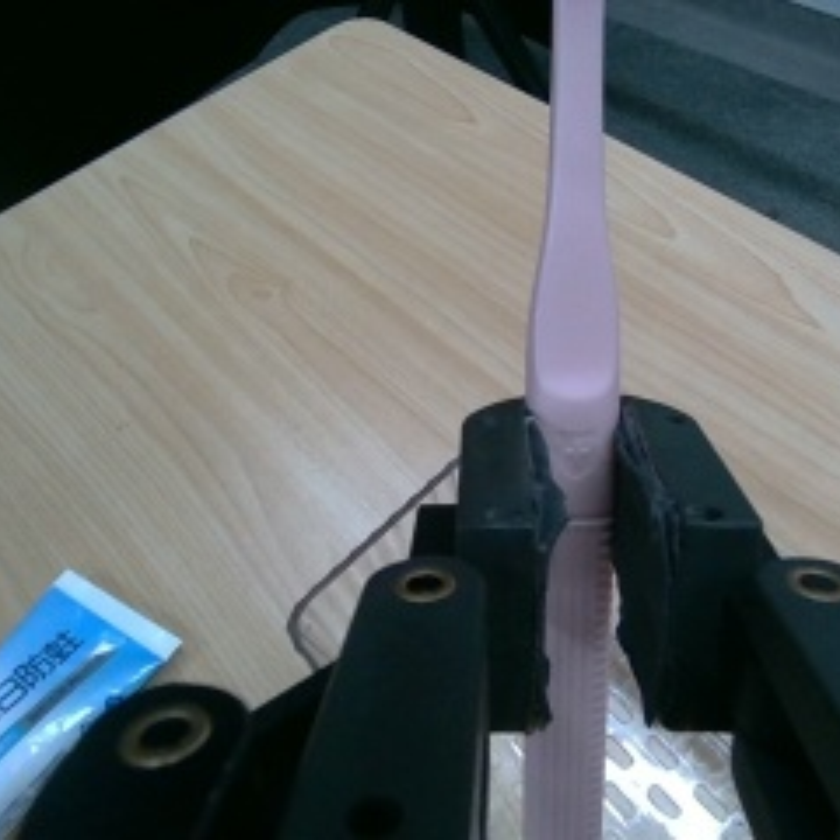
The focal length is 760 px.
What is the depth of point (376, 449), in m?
0.32
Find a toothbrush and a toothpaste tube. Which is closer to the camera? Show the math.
Toothbrush: pixel (575, 323), depth ≈ 9.8 cm
Toothpaste tube: pixel (78, 656), depth ≈ 26.7 cm
Depths: 9.8 < 26.7
Closer to the camera: toothbrush
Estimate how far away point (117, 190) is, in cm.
42.6
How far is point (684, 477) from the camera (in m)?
0.08
